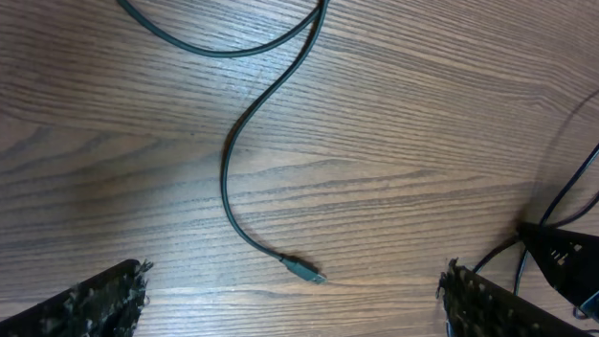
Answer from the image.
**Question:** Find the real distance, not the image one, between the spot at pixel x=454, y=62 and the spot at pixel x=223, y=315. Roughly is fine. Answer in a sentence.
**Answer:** The vector from the spot at pixel x=454, y=62 to the spot at pixel x=223, y=315 has a length of 30 centimetres.

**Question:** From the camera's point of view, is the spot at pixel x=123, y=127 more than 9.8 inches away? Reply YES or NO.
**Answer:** NO

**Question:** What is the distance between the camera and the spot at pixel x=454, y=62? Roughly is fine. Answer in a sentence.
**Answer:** Relative to the camera, the spot at pixel x=454, y=62 sits at a depth of 27 centimetres.

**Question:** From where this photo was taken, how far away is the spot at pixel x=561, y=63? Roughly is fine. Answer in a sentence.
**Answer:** From where the picture was taken, the spot at pixel x=561, y=63 is about 31 centimetres away.

